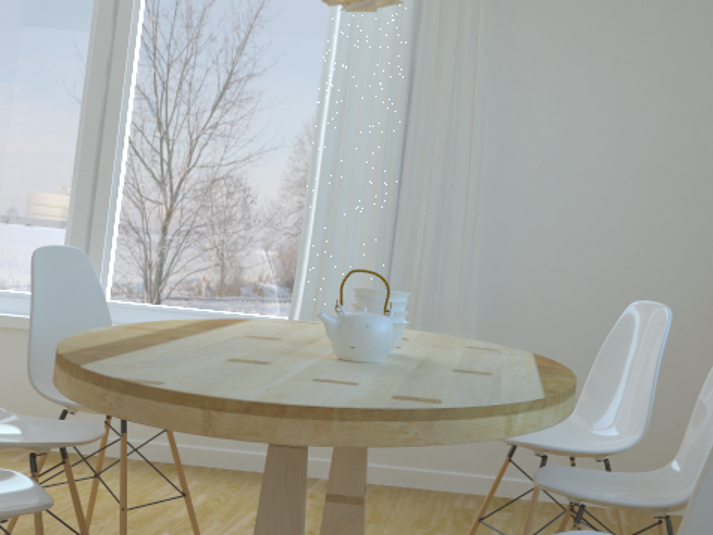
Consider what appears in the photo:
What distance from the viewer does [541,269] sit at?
556 cm

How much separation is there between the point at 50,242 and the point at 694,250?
2771mm

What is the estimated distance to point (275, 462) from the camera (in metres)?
2.71

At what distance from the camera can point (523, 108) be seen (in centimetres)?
556

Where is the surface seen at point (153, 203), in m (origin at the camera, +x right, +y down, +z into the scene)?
(-0.88, -0.28, 5.84)

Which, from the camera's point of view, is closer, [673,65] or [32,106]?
[673,65]

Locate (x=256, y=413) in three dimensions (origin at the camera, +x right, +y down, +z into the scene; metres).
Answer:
(-0.16, 0.24, 2.25)

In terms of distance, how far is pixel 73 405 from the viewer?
12.7ft

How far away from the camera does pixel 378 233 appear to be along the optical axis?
18.1 feet

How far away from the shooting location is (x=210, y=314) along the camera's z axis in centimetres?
580

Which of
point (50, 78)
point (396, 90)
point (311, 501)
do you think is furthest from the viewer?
point (50, 78)

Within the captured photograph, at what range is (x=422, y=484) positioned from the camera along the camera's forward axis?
18.4 ft

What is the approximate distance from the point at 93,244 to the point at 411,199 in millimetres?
1403

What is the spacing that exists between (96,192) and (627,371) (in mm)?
2697

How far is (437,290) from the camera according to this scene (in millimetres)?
5532

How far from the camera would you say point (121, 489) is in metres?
3.85

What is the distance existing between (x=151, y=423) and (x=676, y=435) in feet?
11.9

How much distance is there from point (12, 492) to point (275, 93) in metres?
3.34

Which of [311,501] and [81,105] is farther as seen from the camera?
[81,105]

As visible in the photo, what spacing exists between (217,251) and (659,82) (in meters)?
2.04

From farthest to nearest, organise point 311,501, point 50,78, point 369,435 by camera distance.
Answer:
point 50,78
point 311,501
point 369,435

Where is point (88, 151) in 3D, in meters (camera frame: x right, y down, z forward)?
(-1.16, -0.51, 5.83)
